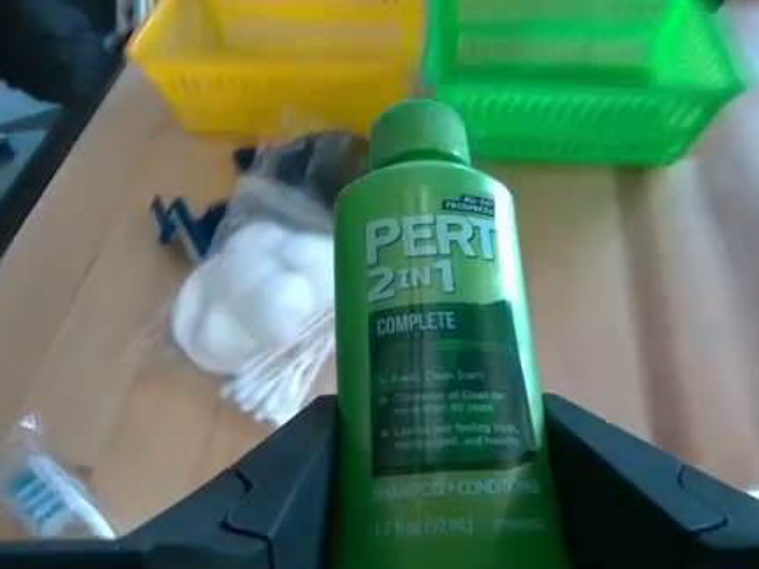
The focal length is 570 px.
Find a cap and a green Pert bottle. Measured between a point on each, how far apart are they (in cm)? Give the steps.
Cap: pixel (418, 129), depth ~ 11.9 cm
Green Pert bottle: pixel (444, 513), depth ~ 8.1 cm
Difference across the image ~ 6.7 cm
Depth difference = 11.9 - 8.1 = 3.8 cm
Total distance = sqrt(difference across the image**2 + depth difference**2) = sqrt(6.7**2 + 3.8**2) = 7.7 cm
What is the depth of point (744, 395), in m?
0.233
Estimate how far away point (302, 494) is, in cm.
7.0
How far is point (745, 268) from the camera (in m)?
0.270
